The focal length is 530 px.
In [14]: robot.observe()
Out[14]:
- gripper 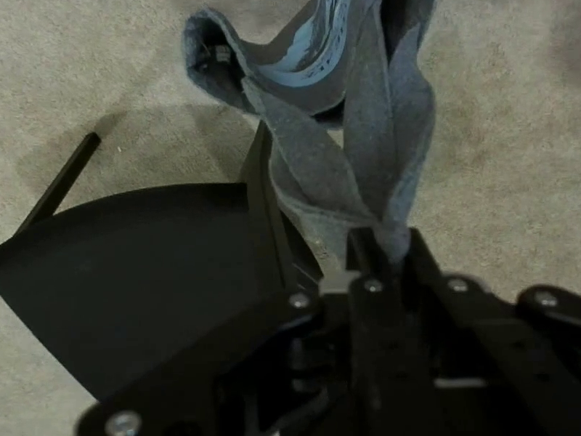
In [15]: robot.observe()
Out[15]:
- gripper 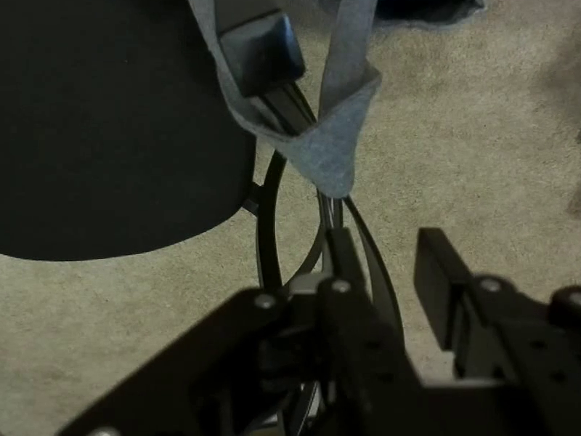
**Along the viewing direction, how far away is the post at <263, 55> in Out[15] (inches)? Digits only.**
7.0

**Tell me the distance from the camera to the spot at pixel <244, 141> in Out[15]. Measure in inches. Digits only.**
26.9

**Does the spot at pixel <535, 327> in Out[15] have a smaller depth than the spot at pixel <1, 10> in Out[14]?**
yes

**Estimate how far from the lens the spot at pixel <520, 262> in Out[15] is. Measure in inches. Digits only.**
53.9

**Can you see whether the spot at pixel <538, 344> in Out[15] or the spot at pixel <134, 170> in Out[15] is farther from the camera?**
spot at pixel <134, 170> in Out[15]

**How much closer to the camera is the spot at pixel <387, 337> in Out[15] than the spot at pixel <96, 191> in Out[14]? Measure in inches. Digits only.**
43.9

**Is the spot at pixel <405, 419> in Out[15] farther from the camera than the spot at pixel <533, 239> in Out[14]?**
no

